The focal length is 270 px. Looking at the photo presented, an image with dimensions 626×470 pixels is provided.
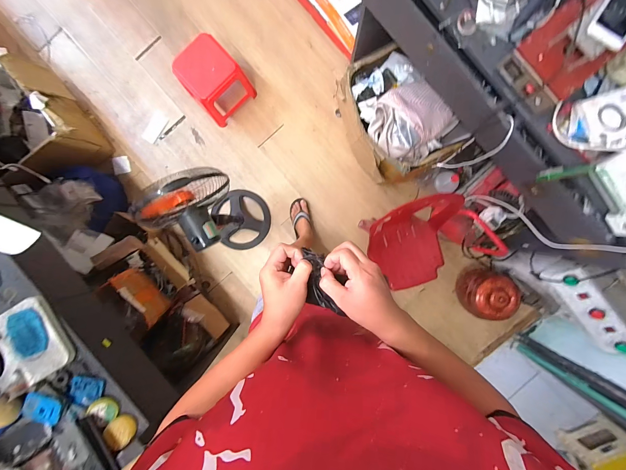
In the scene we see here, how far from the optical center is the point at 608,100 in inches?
23.90

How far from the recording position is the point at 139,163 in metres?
1.435

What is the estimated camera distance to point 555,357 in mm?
1237

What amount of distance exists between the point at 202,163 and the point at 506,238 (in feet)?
5.198

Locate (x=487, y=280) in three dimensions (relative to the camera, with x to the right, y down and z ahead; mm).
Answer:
(804, 210, 1233)

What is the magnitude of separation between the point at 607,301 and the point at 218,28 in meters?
2.117

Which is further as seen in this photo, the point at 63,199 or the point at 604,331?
the point at 63,199

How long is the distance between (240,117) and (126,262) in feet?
2.953

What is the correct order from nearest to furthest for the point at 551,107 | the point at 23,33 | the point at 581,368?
the point at 551,107 → the point at 581,368 → the point at 23,33

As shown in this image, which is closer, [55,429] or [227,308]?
[55,429]

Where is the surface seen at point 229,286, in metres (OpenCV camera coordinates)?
(-0.468, 0.289, 1.495)

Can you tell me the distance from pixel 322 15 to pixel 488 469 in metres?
1.700

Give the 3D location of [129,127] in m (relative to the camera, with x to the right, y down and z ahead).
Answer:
(-0.977, -0.571, 1.425)

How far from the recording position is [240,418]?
250 millimetres

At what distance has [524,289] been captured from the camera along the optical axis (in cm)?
130.9

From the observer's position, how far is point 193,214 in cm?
93.2

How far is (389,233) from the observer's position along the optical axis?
1.176 m

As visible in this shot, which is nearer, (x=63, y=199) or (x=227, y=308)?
(x=63, y=199)

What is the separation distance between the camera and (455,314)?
1417 mm

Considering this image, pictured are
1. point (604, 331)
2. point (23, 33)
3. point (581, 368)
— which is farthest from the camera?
point (23, 33)

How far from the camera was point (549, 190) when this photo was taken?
2.426 ft

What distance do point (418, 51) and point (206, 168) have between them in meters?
0.753

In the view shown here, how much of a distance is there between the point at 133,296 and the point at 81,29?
1402 millimetres
